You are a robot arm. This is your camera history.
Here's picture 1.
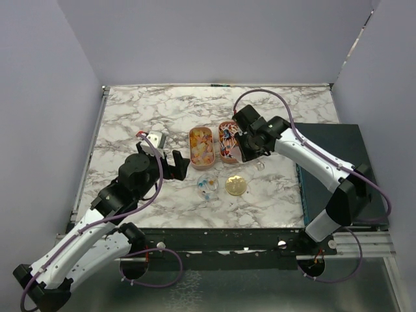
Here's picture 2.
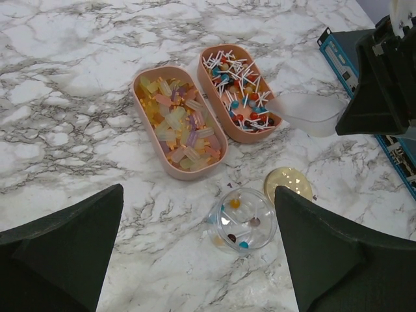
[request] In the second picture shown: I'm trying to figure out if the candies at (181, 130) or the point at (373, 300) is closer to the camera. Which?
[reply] point at (373, 300)
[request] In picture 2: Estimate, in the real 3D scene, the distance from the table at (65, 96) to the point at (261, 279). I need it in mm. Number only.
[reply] 413
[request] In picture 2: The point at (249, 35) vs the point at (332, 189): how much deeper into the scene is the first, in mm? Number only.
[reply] 111
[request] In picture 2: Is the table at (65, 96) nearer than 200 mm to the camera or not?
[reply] No.
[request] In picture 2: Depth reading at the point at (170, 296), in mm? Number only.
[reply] 330
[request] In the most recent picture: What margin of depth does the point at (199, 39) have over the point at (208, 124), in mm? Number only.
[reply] 110
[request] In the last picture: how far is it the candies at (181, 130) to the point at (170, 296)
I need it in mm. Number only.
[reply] 235
